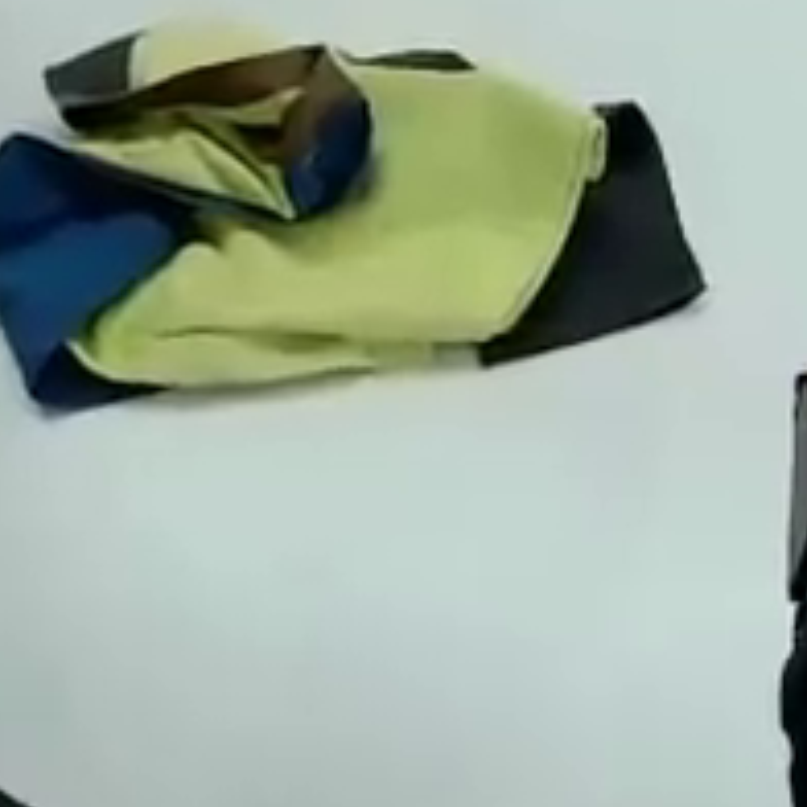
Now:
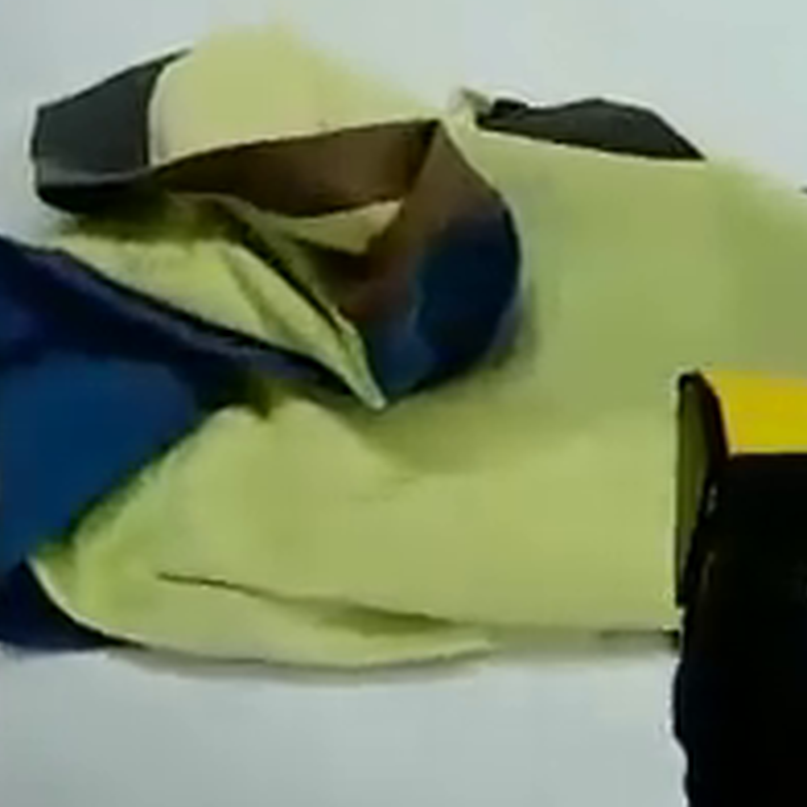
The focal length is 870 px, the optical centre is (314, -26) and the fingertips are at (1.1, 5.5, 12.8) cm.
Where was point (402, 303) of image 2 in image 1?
[302, 151]
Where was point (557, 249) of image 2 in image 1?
[394, 125]
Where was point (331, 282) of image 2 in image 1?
[256, 145]
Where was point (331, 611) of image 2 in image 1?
[274, 338]
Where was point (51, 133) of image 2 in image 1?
[60, 82]
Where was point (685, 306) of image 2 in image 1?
[473, 158]
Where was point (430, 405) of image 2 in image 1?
[320, 223]
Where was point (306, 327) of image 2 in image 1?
[242, 176]
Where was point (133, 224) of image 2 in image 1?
[124, 131]
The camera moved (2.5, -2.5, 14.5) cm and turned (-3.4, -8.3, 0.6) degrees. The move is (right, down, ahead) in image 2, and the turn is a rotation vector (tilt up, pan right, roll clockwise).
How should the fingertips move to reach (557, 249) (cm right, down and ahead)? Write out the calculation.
Match in image 1: (394, 125)
Lens distortion: too large to triangulate
Depth ≈ 18.8 cm
Right of the camera ≈ 5.6 cm
Down from the camera ≈ 6.3 cm
Offset = (right, down, depth) - fingertips = (5.6, 6.3, 18.8) - (1.1, 5.5, 12.8) = (4.5, 0.8, 6.0) cm
Would the fingertips close on that exact spot? no
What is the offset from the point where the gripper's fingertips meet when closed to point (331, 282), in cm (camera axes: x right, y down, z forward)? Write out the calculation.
Match in image 1: (256, 145)
Lens distortion: small
Without the rotation = (256, 145) rotated by (3.4, 8.3, -0.6) degrees = (384, 92)
Shift in y = 92 - 282 = -190 px
Pixels from centre = 92 - (-26) = 118 px
Depth = (focal length · move down - pixels from centre · move ahead) / shift = (870 · (-2.5) - 118 · 14.5) / (-190) = (-2175 - 1711) / (-190) = -3886 / (-190) = 20.5 cm
Right of the camera ≈ 0.4 cm
Down from the camera ≈ 7.6 cm
Offset = (right, down, depth) - fingertips = (0.4, 7.6, 20.5) - (1.1, 5.5, 12.8) = (-0.7, 2.1, 7.7) cm
Would the fingertips close on that exact spot? no
